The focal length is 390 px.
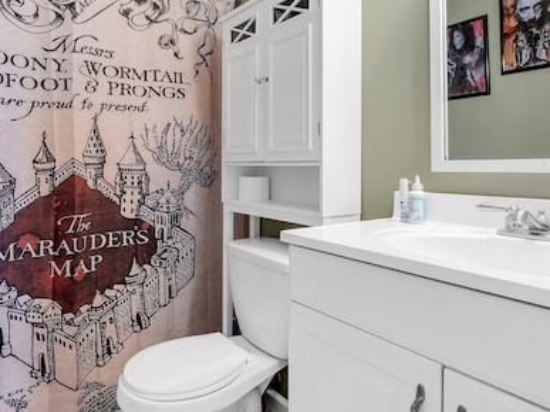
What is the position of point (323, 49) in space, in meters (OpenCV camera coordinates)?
(0.15, -0.52, 1.24)

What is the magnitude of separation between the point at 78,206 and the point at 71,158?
20 centimetres

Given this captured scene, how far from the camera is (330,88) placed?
1.27m

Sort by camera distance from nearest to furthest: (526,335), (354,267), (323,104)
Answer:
(526,335) < (354,267) < (323,104)

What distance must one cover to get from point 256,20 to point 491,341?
1326mm

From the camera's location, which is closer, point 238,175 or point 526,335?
point 526,335

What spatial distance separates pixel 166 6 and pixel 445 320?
5.46 feet

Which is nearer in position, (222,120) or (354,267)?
(354,267)

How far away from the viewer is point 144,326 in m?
1.73

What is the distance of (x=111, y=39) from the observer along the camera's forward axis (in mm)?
1539

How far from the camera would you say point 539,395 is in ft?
2.05

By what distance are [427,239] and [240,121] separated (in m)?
0.89

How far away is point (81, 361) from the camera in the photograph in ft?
5.20

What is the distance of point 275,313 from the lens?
1.38 meters

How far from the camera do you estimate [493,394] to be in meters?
0.68

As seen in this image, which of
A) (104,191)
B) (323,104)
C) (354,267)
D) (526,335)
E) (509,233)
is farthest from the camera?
(104,191)

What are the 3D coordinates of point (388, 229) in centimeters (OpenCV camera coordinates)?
(31, 6, 112)

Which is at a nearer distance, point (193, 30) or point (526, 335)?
point (526, 335)

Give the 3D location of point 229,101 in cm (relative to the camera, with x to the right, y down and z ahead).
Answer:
(-21, -46, 165)

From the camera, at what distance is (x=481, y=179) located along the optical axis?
1.13 meters

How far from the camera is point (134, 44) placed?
160 centimetres

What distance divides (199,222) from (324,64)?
99 cm

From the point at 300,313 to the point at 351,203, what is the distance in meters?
0.52
